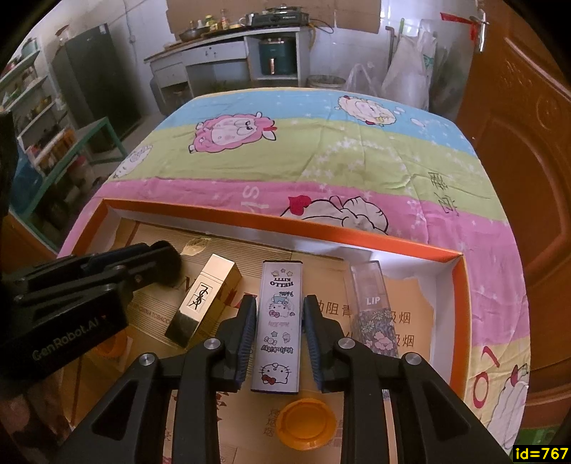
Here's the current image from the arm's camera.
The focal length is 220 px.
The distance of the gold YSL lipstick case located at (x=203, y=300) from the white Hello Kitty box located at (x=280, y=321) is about 45 millimetres.
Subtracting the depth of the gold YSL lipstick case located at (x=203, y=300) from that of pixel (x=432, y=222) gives 40 millimetres.
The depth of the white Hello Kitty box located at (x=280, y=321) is 114 millimetres.
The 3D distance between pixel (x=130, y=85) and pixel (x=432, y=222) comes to 2925 millimetres.
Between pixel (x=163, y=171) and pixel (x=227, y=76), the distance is 1744 millimetres.
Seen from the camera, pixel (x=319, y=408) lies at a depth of 90 millimetres.
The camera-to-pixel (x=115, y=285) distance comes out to 70 millimetres.
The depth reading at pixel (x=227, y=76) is 1366 millimetres.
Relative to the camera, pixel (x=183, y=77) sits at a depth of 1171 millimetres.
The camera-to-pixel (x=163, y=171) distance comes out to 221 millimetres.
